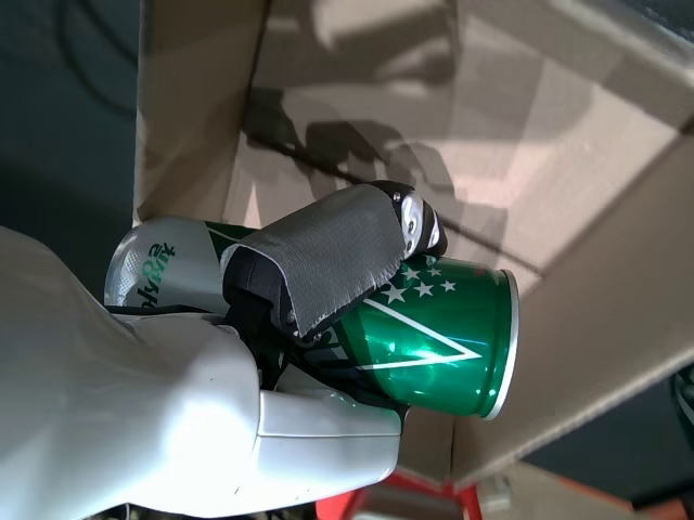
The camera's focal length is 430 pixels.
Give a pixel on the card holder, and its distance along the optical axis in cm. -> not in view
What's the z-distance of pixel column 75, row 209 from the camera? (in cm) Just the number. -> 28.7
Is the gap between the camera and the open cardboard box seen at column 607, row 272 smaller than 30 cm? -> yes
